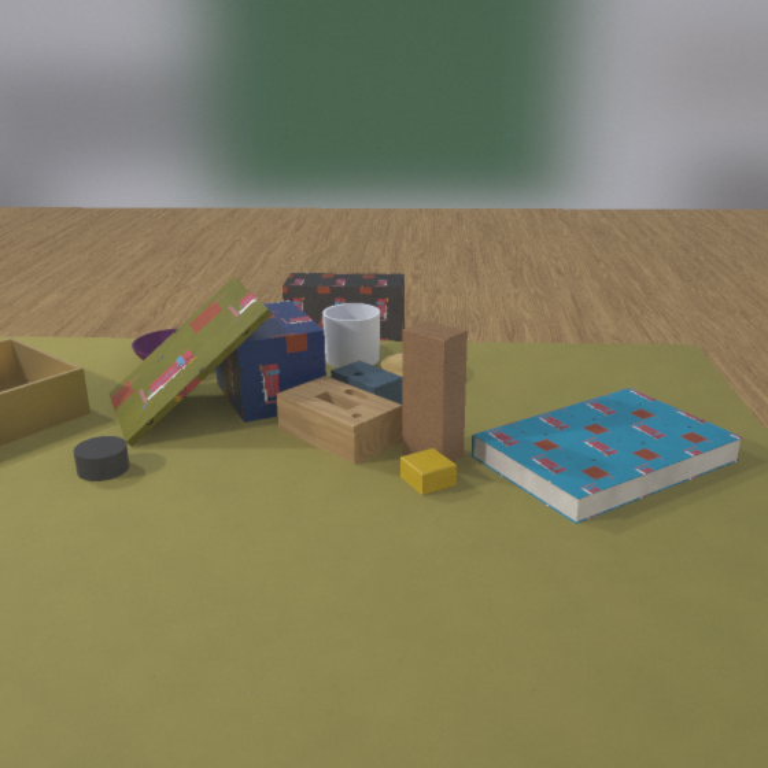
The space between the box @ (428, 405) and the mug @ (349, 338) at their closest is 220mm.
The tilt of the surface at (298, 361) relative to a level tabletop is 90°.
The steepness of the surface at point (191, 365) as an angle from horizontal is 37°.
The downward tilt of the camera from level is 23°.
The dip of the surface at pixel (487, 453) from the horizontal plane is 90°.
